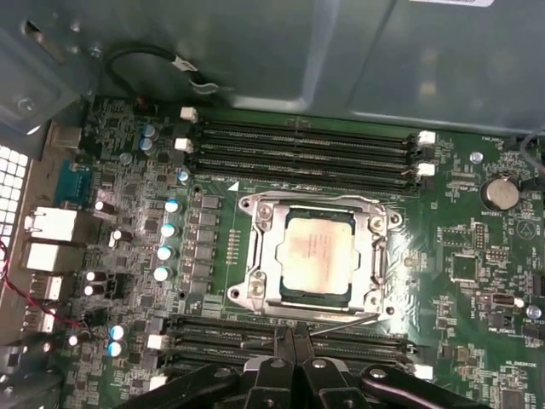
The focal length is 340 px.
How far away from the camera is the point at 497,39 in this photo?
14.0cm

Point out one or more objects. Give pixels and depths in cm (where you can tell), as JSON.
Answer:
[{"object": "thin wire lever", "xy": [346, 326]}, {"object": "cpu", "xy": [317, 252], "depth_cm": 20.1}]

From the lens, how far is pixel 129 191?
21.5 cm

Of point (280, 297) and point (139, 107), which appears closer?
point (280, 297)

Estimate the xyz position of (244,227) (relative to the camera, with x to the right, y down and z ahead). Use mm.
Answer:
(-16, 12, 212)

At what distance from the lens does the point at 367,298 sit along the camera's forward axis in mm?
198

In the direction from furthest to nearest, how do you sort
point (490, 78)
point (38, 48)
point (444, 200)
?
point (444, 200) > point (490, 78) > point (38, 48)

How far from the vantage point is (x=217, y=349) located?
0.20m

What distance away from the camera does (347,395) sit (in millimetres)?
88

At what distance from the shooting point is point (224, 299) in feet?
0.67

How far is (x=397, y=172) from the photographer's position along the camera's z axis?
21.3 cm

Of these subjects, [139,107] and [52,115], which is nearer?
[52,115]

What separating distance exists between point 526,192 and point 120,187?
0.860ft

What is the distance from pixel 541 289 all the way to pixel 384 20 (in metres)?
0.18

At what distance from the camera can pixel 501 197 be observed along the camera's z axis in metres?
0.21

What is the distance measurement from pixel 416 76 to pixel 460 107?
0.05m

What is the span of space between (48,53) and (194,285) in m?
0.14

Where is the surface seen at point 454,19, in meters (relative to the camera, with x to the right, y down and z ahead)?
(0.072, -0.074, 0.132)
